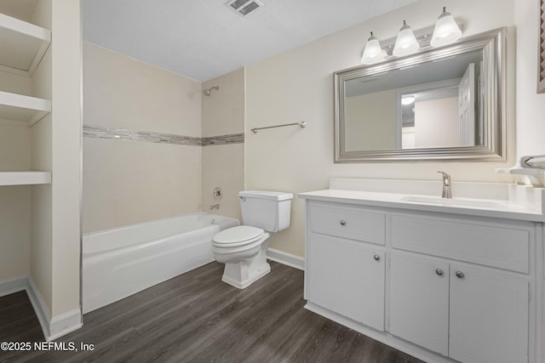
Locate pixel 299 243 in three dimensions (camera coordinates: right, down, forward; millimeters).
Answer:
(264, 612, 2262)

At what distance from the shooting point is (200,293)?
1.82 meters

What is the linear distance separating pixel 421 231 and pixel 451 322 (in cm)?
43

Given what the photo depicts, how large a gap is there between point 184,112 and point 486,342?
3269 mm

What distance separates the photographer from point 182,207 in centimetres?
297

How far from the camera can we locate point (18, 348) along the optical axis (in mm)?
1250

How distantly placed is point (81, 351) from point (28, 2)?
219 centimetres

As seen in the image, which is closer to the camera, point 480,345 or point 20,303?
point 480,345

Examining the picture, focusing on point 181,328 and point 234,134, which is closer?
point 181,328

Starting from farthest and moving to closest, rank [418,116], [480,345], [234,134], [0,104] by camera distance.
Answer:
1. [234,134]
2. [418,116]
3. [0,104]
4. [480,345]

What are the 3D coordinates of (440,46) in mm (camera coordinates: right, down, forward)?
(1109, -893, 1515)

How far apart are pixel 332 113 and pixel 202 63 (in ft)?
5.23

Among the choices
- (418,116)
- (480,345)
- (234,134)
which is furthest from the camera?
(234,134)

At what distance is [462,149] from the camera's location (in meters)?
1.47

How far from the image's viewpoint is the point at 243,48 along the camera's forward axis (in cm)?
226

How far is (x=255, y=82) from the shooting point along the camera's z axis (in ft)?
8.40

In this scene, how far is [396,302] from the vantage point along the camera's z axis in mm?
1243

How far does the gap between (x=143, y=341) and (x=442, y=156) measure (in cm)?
218

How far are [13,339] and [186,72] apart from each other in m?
2.73

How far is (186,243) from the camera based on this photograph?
218cm

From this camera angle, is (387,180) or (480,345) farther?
(387,180)

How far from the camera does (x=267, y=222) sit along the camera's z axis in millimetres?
2174

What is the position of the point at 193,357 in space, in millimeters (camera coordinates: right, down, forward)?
(-415, 929, 1210)
